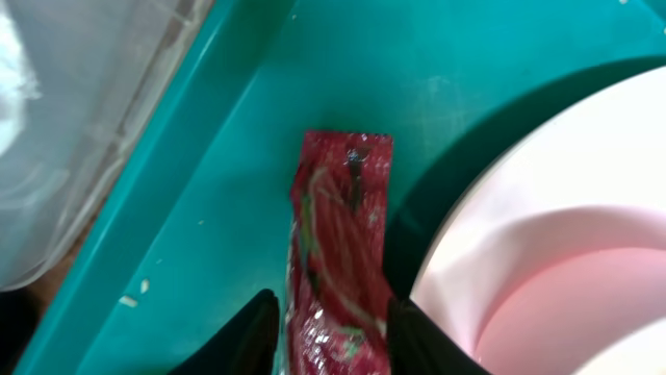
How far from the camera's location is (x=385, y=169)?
0.111m

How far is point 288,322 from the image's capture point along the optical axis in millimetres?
105

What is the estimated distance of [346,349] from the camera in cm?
9.9

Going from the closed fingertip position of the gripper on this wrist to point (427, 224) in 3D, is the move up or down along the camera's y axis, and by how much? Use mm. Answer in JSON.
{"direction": "up", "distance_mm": 20}

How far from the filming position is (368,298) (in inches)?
3.95

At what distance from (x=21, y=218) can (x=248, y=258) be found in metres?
0.079

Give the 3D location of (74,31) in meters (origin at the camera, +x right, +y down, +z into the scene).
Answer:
(-0.082, -0.049, 0.105)

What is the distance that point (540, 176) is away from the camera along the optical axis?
107 mm

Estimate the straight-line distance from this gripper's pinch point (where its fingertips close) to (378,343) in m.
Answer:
0.019

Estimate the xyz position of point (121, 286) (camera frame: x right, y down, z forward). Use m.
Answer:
(-0.082, 0.038, 0.130)

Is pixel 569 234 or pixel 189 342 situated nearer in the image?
pixel 569 234

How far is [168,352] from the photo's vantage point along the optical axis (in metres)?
0.139

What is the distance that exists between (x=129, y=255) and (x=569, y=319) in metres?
0.146

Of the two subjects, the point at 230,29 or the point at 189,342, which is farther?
the point at 189,342

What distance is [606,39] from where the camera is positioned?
0.363 ft

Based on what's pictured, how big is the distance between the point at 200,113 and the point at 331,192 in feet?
0.163

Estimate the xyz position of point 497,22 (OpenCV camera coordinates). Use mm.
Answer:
(54, -54, 110)

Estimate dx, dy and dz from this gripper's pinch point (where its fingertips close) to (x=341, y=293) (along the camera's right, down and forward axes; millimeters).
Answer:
(3, -3, 5)

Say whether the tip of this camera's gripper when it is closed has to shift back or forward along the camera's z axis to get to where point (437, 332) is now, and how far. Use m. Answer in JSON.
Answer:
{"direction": "back", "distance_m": 0.026}

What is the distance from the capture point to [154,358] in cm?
13.9

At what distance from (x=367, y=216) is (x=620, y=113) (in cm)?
8.1

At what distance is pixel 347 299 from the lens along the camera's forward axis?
0.100 meters

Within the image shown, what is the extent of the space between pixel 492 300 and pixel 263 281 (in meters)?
0.083

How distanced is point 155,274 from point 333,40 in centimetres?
10.9
